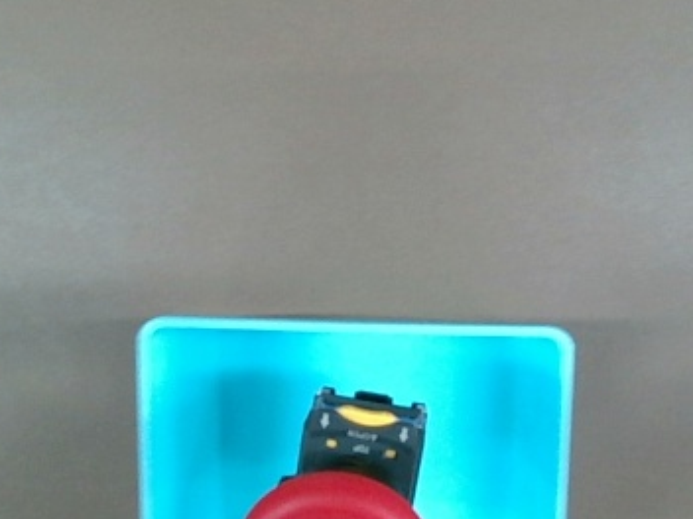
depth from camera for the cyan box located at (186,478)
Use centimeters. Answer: 28.8
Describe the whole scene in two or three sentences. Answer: A bright cyan open container sits on a plain grey-brown surface, with its lower part cut off by the bottom of the photo. In it is a black plastic part with yellow-orange details and white markings, next to a smooth red dome-shaped part at the bottom edge. The rest of the surface is bare.
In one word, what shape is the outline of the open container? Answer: Rectangular
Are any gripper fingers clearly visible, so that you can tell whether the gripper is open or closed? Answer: No, there are no clearly visible gripper fingers, so its state can't be told.
